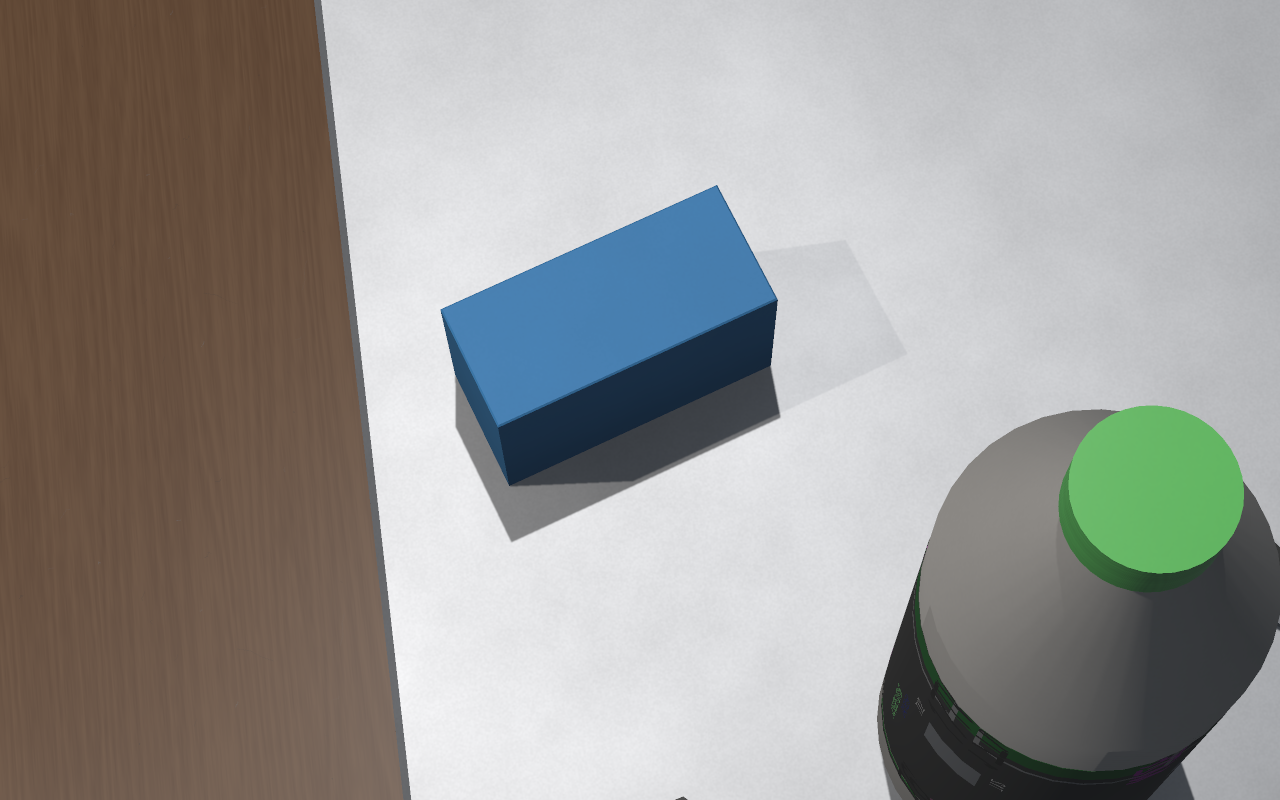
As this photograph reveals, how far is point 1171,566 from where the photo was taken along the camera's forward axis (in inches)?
18.59

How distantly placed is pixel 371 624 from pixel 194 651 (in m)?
0.083

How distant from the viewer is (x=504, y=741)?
66.3 centimetres

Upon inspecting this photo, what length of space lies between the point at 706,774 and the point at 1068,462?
0.598ft

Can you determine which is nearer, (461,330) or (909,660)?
(909,660)

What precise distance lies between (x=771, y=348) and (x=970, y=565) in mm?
167

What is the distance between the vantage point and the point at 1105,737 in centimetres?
52.0

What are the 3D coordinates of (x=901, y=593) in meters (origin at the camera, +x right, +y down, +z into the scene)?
(0.063, 0.047, 0.673)

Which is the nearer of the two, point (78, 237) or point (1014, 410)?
point (1014, 410)

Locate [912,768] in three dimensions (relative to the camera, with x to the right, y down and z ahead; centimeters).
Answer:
(6.1, 8.3, 62.4)

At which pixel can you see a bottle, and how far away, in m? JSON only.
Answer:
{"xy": [1080, 612], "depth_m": 0.499}

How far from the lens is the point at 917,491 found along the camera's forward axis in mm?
681

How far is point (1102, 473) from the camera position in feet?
1.566

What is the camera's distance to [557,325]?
0.645 m

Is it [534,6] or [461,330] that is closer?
[461,330]

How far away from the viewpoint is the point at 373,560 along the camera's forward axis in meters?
1.313

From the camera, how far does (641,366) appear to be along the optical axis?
2.118 feet

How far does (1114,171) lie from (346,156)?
19.6cm
